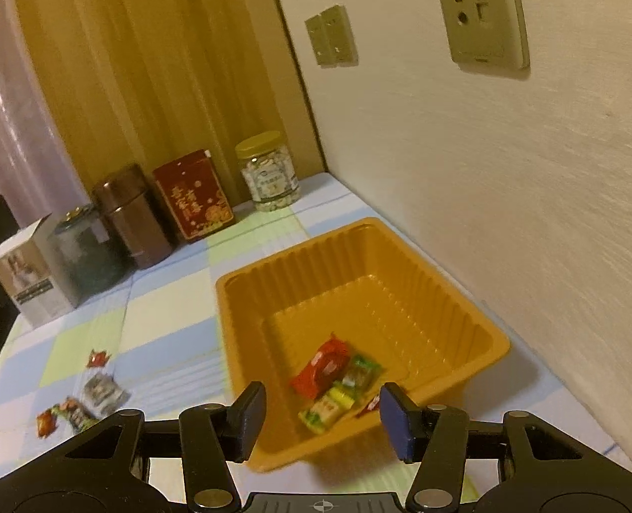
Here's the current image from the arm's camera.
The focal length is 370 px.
Camera distance of the red packet at pixel (324, 362) (cm)?

33.3 centimetres

Compare the green sweet at pixel (361, 372) with the orange plastic tray at pixel (484, 327): which one is closer to the camera?

the orange plastic tray

Checking: how far is the point at (406, 48) from my camera right now (cm)?

33.1 centimetres

At what distance from the camera does the point at (484, 254) appear (cm)?

35.0 centimetres

From this vantage point, how far off is the point at (72, 196) (cm)?

141.9 centimetres

camera distance: the point at (349, 77) less than the point at (98, 486)?

no

Between the point at (595, 342) and the point at (179, 178), which is at greater depth?

the point at (179, 178)

I want to know how far the point at (98, 486) is from the orange plastic tray at pixel (484, 327). In cm, please.

27.8 centimetres

